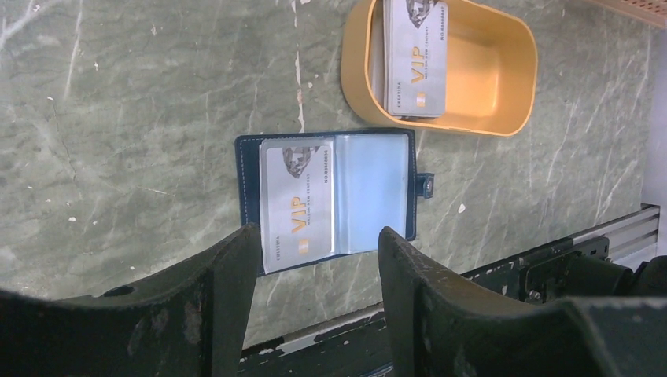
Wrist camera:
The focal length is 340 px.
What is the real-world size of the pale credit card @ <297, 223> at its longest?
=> ~9.4 cm
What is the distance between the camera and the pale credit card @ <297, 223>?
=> ~25.1 cm
